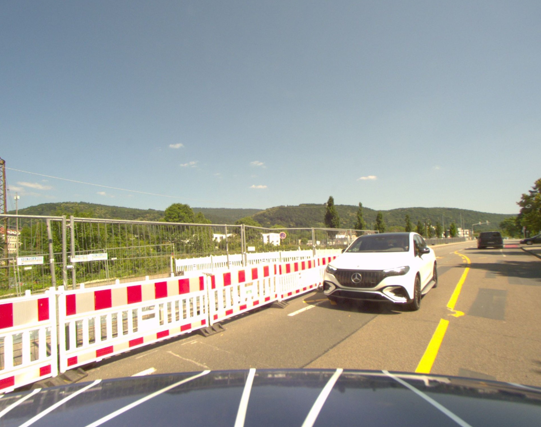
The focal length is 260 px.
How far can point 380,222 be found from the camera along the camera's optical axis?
3734cm

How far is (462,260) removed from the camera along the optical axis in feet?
55.1

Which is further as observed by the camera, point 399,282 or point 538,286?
point 538,286

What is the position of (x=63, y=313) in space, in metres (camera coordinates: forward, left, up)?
(2.69, 2.38, -1.14)

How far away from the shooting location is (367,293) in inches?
207

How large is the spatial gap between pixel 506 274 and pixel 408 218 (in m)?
40.2

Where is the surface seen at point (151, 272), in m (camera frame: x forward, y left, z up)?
(16.80, 8.23, -4.08)

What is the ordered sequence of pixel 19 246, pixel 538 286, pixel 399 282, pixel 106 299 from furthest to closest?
pixel 19 246, pixel 538 286, pixel 399 282, pixel 106 299

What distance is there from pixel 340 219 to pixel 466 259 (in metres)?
11.2

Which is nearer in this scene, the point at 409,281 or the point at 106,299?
the point at 106,299

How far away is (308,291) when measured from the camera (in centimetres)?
727

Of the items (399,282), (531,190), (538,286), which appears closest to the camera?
(399,282)

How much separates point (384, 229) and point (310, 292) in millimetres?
32940

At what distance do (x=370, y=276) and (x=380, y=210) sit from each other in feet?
115

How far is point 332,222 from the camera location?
2616 centimetres

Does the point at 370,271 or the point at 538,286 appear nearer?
the point at 370,271

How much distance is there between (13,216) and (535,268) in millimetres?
35266

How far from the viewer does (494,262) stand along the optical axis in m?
15.1

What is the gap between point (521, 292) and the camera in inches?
291

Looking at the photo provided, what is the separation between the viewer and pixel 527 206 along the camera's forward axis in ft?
146

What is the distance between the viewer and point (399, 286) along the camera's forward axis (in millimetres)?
5127

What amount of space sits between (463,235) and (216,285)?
90.6 m

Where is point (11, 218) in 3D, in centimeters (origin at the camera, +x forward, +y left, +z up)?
(2052, 2214, -44)
